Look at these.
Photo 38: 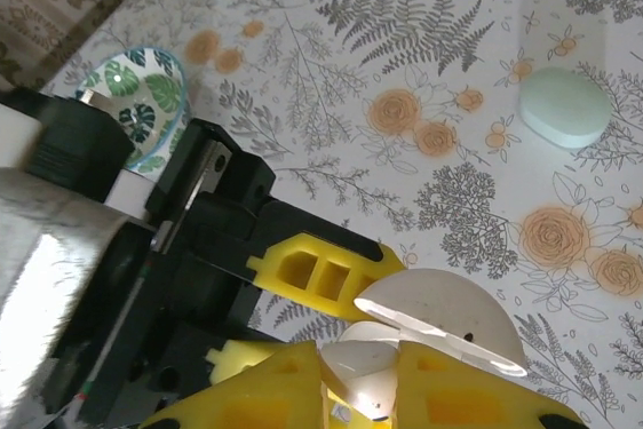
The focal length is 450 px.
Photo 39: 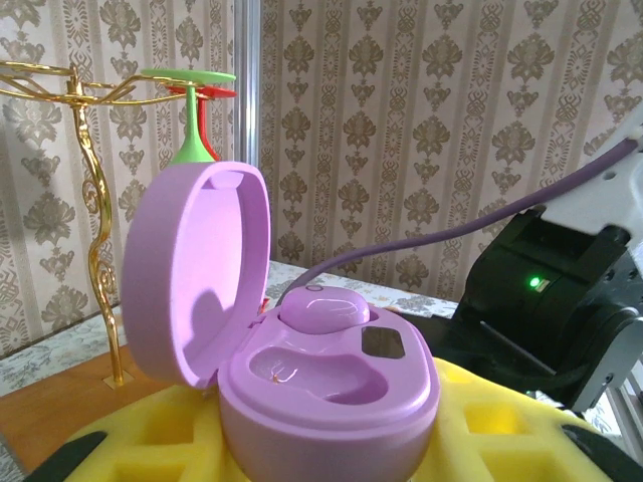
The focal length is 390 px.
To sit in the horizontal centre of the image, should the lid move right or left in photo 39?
right
